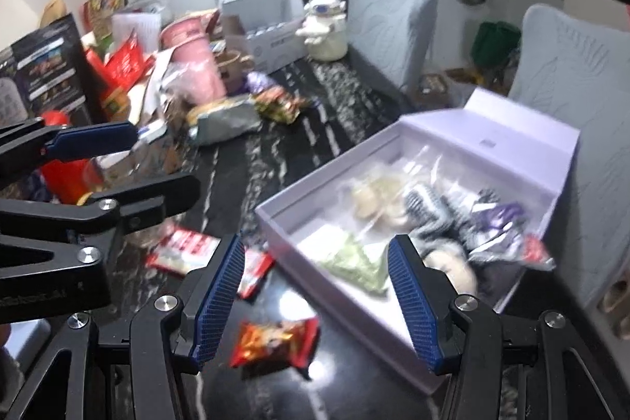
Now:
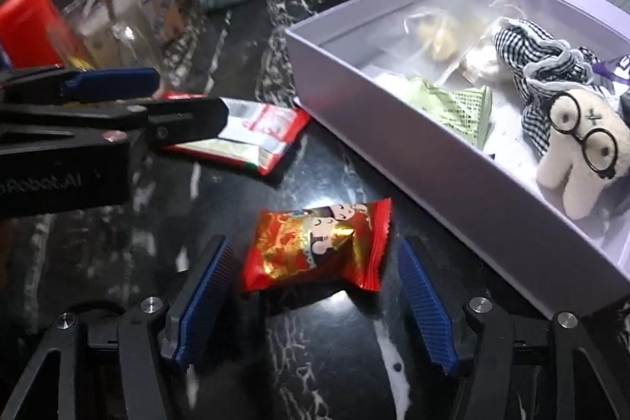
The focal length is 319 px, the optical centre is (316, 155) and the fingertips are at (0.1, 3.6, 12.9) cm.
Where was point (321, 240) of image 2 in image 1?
[274, 340]
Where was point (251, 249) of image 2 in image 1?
[237, 344]
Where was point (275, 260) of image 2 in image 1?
[251, 349]
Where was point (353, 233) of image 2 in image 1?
[291, 337]
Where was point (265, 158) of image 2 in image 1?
[244, 287]
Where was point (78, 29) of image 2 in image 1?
[99, 162]
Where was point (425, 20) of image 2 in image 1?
[353, 189]
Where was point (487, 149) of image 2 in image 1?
[389, 283]
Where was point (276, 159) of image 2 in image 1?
[251, 288]
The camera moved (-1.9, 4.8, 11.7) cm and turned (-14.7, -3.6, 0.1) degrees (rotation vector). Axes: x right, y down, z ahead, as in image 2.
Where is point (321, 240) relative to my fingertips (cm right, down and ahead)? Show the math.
Match in image 1: (274, 340)
Lens distortion: too large to triangulate
Depth: about 12.3 cm
Right of the camera = (x - centre x) * depth / focal length = (321 - 316) * 12.3 / 319 = 0.2 cm
Down from the camera = (y - centre y) * depth / focal length = (240 - 155) * 12.3 / 319 = 3.3 cm
Offset = (right, down, depth) - fingertips = (0.2, 3.3, 12.3) - (0.1, 3.6, 12.9) = (0.1, -0.3, -0.6) cm
Would closing now pinch that exact spot? yes
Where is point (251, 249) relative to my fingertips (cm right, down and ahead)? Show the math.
Match in image 1: (237, 344)
Lens distortion: too large to triangulate
Depth: about 13.4 cm
Right of the camera: about -2.8 cm
Down from the camera: about 4.1 cm
Offset = (right, down, depth) - fingertips = (-2.8, 4.1, 13.4) - (0.1, 3.6, 12.9) = (-2.9, 0.5, 0.5) cm
Would closing now pinch that exact spot? maybe
